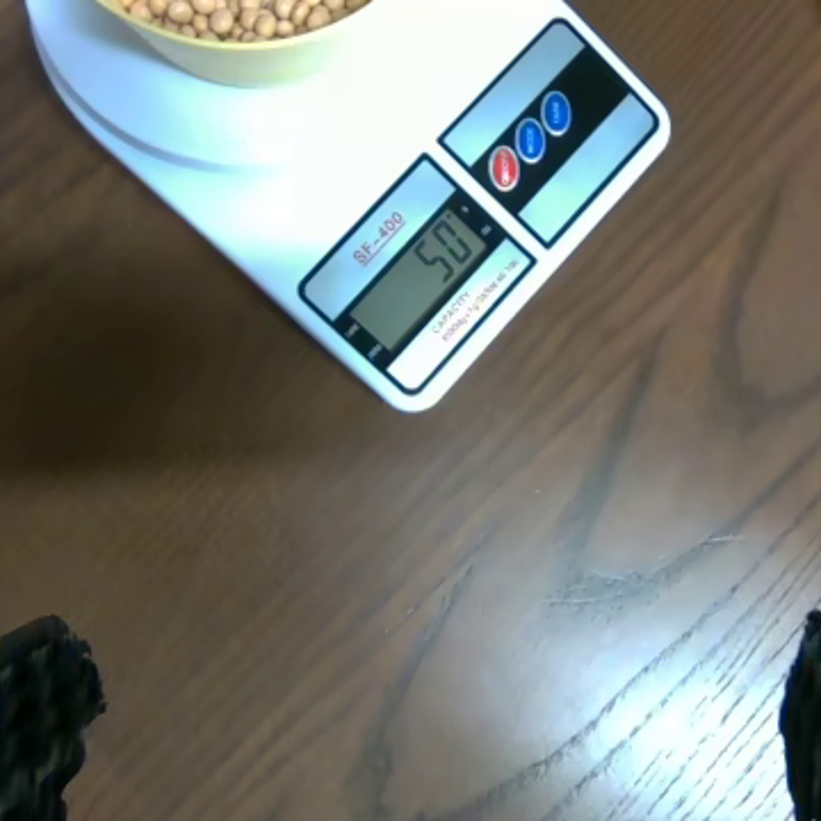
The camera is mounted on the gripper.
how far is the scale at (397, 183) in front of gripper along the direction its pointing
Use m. 0.197 meters.
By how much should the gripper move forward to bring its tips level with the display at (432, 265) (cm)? 18.7 centimeters.
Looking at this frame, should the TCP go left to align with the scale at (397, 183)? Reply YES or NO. YES.
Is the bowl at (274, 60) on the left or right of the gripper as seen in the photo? Left.
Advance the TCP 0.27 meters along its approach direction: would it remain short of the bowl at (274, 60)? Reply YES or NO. NO.
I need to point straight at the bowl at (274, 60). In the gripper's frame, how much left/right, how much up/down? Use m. 0.049 meters left / 0.069 meters up.
